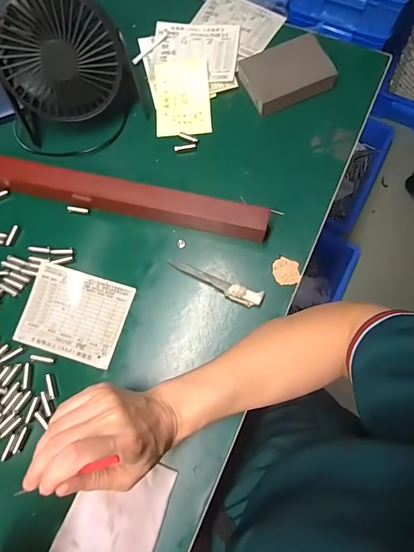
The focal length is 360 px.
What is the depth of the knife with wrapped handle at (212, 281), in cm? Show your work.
Endpoints: (168, 262), (264, 297)
Real size ≈ 10.8 cm
Apparent size = √((264 − 168)² + (297 − 262)²) = 102 px
Distance = focal length × real size / apparent size = 360 × 10.8 / 102 = 38.1 cm
